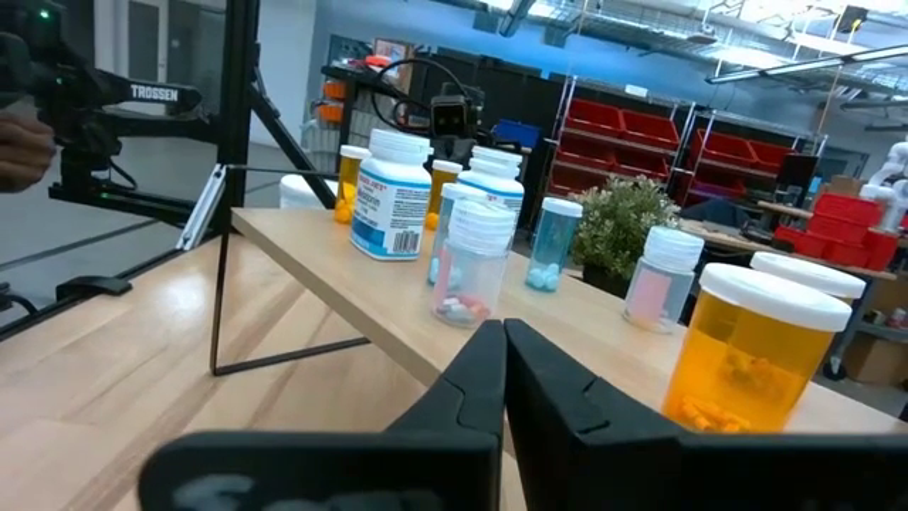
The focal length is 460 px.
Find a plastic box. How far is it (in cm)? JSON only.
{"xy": [650, 129], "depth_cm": 411.0}
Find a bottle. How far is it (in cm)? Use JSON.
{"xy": [395, 182], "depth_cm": 28.9}
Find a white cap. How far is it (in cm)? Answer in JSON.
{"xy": [781, 298], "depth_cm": 13.5}
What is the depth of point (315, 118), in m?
2.676
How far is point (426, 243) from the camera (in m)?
0.366
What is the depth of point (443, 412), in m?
0.062
